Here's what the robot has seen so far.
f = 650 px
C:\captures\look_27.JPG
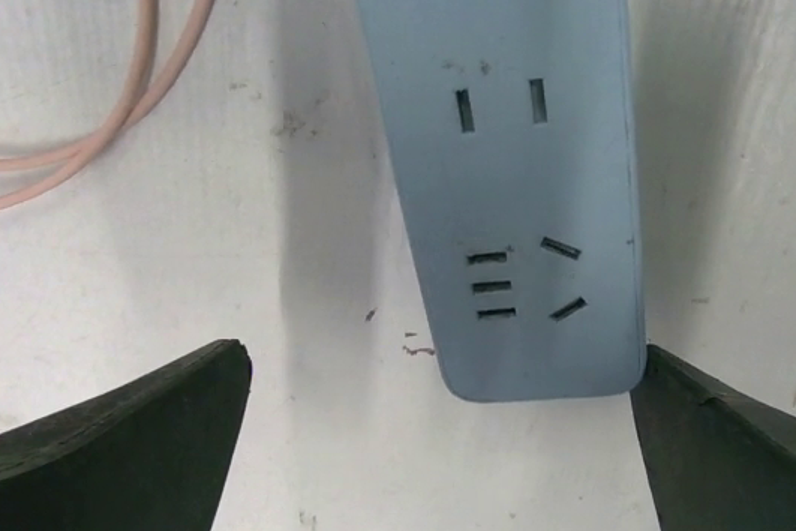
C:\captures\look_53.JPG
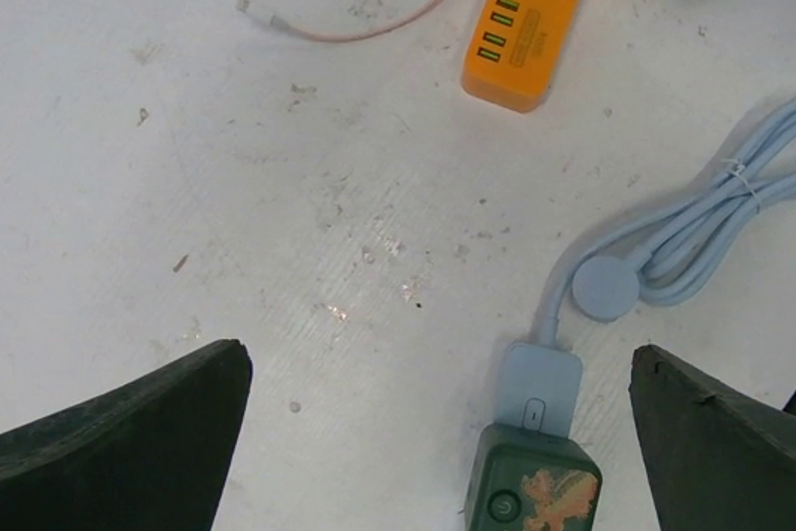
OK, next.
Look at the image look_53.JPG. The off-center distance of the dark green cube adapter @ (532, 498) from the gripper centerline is 3.9 cm right.
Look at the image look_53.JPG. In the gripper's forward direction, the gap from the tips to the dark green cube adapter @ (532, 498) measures 3.2 cm.
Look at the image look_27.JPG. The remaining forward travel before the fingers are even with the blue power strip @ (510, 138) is 1.0 cm.
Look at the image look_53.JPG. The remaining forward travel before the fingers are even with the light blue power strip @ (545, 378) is 10.7 cm.
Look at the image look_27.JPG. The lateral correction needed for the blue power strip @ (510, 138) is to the right.
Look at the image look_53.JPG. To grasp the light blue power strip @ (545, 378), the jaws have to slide right.
